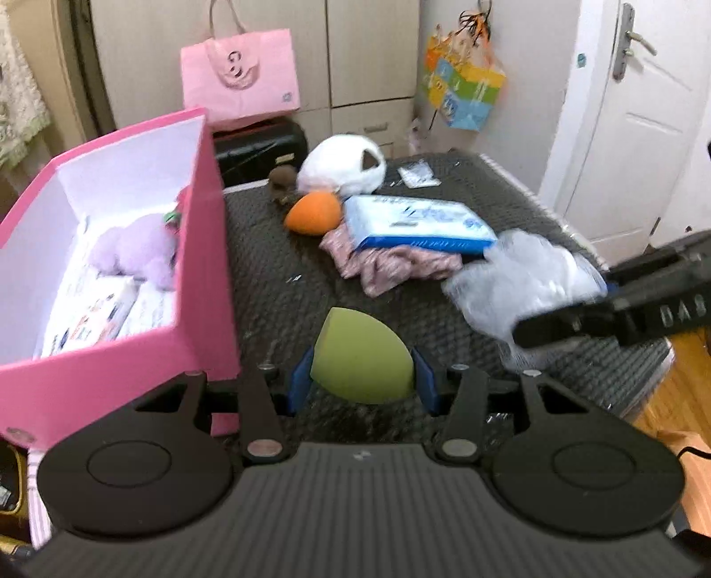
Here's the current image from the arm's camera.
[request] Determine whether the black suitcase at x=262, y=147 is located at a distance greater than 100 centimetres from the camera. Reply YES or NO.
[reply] NO
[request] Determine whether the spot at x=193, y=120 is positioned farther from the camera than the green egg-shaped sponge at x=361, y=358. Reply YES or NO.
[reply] YES
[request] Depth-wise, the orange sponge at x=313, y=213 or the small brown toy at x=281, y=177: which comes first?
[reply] orange sponge
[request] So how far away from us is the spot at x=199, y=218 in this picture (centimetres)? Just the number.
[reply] 17.6
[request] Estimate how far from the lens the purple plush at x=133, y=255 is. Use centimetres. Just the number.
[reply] 24.1
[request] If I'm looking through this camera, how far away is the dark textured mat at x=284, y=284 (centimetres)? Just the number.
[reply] 26.2
